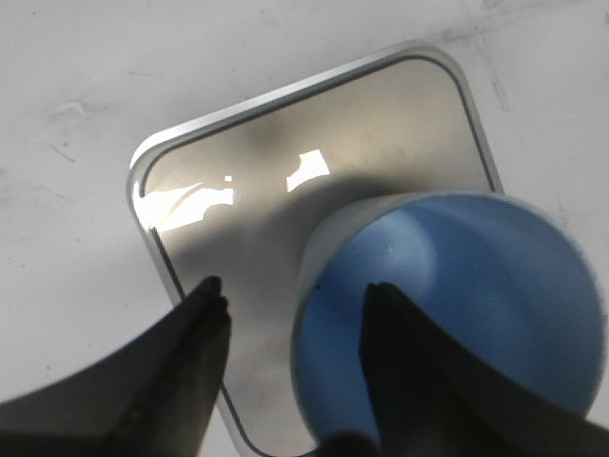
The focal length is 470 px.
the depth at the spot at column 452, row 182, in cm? 19.3 cm.
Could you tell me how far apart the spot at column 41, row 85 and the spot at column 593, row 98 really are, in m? 0.259 m.
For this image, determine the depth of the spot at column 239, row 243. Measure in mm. 184 mm.
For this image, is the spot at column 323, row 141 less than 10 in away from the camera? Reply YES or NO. YES.
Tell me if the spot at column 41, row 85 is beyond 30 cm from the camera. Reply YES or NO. NO.
